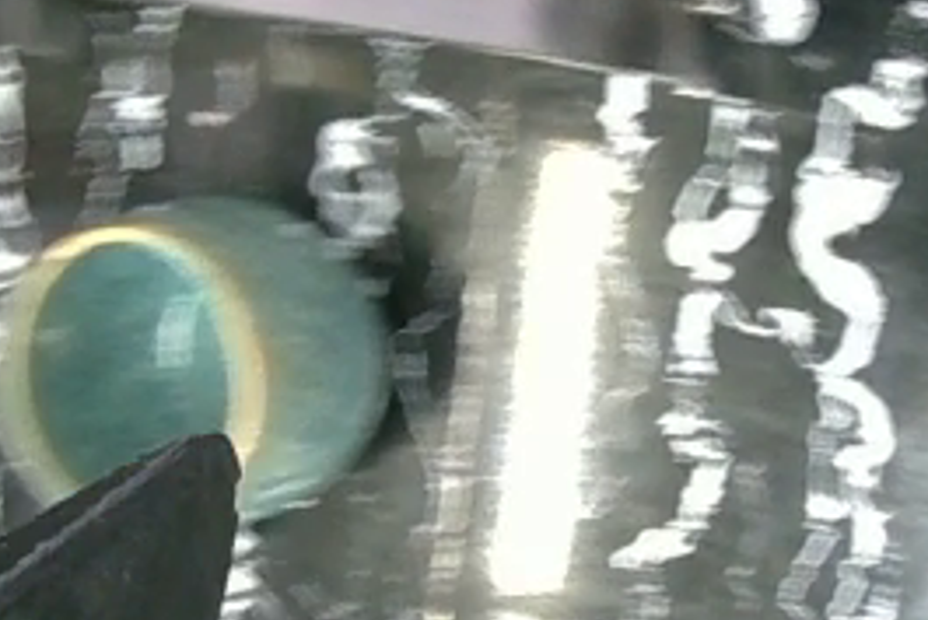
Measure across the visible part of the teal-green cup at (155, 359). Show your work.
Physical size ≈ 11.8 cm
Opposite edges: (1, 359), (386, 359)
Apparent size = 386 − 1 = 385 px
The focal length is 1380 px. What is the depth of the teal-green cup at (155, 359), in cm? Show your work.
Depth = focal length × physical size ÷ apparent size = 1380 × 11.8 ÷ 385 = 42.3 cm
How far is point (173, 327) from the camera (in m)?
0.48
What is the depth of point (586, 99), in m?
0.45
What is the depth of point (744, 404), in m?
0.44
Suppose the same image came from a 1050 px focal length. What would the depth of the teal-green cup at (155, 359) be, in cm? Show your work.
Depth = focal length × physical size ÷ apparent size = 1050 × 11.8 ÷ 385 = 32.2 cm
